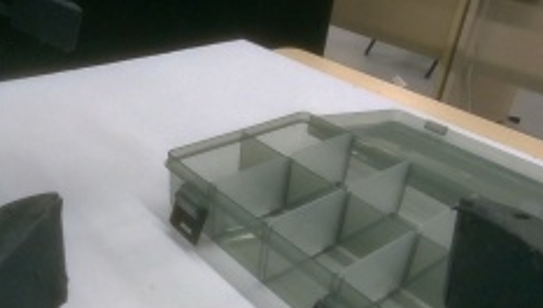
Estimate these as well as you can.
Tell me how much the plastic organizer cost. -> I can't tell its price from a photo.
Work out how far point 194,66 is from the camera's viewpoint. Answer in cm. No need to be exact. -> Roughly 58 cm from the viewpoint.
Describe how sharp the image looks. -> Somewhat soft and grainy
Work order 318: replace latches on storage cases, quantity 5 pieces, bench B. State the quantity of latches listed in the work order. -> 5 pieces
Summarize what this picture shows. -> A clear plastic compartment box with a latch sits on a white surface, with dark gripper fingers at the edges of the view.
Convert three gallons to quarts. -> Three gallons equals 12 quarts.
